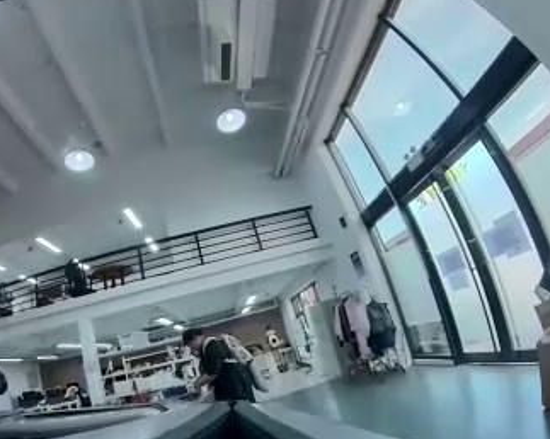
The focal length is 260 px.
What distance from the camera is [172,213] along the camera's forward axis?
17.962ft

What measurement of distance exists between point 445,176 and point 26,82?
6.800 metres

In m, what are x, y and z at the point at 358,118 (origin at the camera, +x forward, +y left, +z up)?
(4.411, -1.433, 1.747)

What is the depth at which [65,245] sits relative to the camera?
20.854 ft

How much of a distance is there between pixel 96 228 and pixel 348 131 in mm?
6852

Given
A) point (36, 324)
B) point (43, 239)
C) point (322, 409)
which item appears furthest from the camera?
point (43, 239)

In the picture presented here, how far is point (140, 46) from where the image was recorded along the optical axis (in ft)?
12.139

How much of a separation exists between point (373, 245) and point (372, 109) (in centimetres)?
223.8

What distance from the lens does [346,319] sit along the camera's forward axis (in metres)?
4.108

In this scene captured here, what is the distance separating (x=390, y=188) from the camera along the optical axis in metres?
3.907

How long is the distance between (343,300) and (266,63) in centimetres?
416.8

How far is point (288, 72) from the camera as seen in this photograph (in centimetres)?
499.6

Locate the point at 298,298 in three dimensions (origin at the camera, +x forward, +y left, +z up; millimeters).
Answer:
(6957, -706, -2179)

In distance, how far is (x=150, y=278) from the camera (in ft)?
14.735

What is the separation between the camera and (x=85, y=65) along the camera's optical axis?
369.2cm

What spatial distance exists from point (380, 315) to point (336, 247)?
191.6 centimetres

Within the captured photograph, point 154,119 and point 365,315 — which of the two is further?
point 154,119

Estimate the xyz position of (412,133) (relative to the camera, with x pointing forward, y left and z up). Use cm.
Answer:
(339.1, -185.9, 119.8)

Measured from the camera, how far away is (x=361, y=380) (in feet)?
12.268

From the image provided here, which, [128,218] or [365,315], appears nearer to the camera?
[365,315]

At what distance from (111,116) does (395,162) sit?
5423 mm

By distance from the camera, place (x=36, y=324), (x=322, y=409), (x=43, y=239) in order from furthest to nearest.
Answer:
(x=43, y=239)
(x=36, y=324)
(x=322, y=409)
